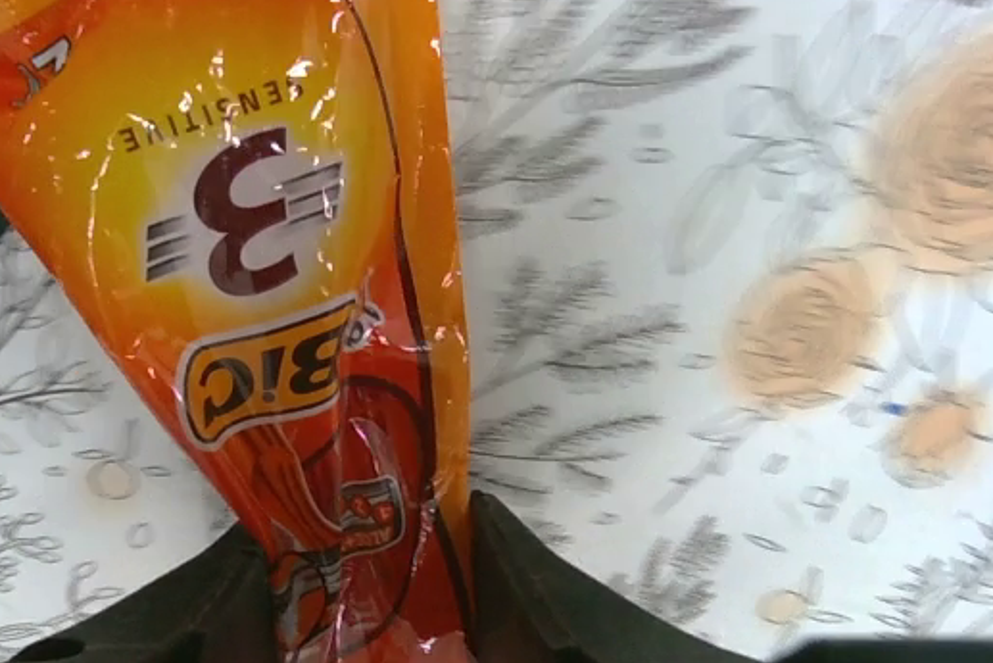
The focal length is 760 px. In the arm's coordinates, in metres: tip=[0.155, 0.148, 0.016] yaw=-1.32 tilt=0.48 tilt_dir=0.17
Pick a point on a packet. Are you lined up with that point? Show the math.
Packet: at (204, 122)
Spot straight below the gripper: (379, 507)
Offset right in the picture: about -0.023 m
Offset up in the picture: about 0.072 m
Picture right, in the arm's axes = (cos(yaw), sin(yaw)) = (cos(-1.32), sin(-1.32)) = (0.248, -0.969)
Picture up, in the arm's axes = (-sin(yaw), cos(yaw)) = (0.969, 0.248)
Move = offset right * picture right + offset up * picture up = -0.023 * (0.248, -0.969) + 0.072 * (0.969, 0.248) = (0.064, 0.040) m
Target = tip + move = (0.155, 0.148) + (0.064, 0.040) = (0.219, 0.188) m
Distance to move = sqrt(0.064^2 + 0.040^2) = 0.075 m
Lined up (within 0.02 m)? 0.075 >= 0.02, so no
